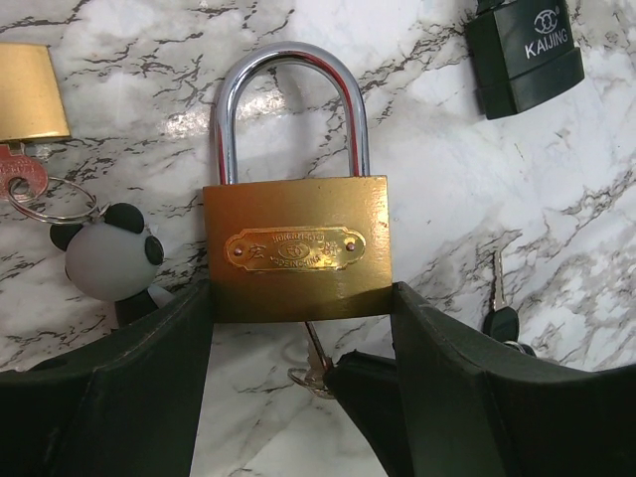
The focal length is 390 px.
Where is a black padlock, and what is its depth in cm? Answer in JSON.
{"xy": [529, 62], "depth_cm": 17.9}
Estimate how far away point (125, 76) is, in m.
0.130
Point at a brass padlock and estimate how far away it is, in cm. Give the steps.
Pixel: (299, 248)
Endpoints: (286, 42), (302, 320)
Size in pixels = sqrt((302 - 286)^2 + (320 - 42)^2) = 278 px
Actual size ≈ 10.1 cm
Depth = focal length * actual size / size in pixels = 390 * 10.1 / 278 = 14.2 cm
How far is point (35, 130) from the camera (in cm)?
11.1
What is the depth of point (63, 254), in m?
0.130
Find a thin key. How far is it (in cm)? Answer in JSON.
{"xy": [500, 327], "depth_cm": 23.2}
